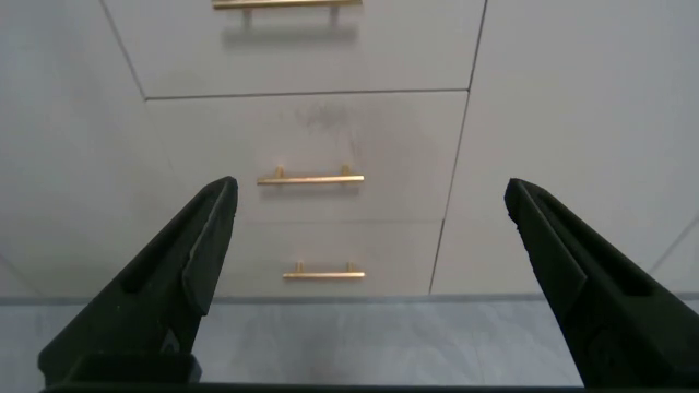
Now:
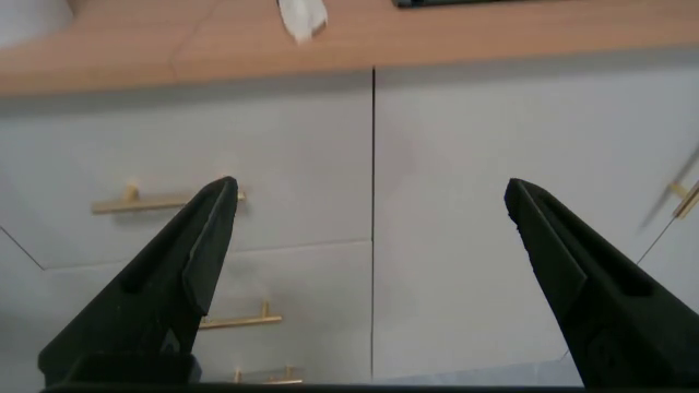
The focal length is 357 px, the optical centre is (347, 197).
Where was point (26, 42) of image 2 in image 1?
out of view
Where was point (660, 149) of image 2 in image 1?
out of view
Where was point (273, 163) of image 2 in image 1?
out of view
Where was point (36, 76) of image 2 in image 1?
out of view
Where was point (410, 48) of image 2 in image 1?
out of view
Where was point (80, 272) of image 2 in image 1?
[190, 88]
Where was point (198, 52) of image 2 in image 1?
out of view
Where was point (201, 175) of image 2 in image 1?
out of view
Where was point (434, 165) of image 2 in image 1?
out of view
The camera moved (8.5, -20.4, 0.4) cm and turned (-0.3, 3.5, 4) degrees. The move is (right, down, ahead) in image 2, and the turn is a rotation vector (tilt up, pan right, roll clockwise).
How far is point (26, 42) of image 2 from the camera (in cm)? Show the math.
Match in image 1: out of view, so can't triangulate
Estimated depth ~ 31.1 cm
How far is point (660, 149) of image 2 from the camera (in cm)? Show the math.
Match in image 1: out of view, so can't triangulate
Estimated depth ~ 35.6 cm
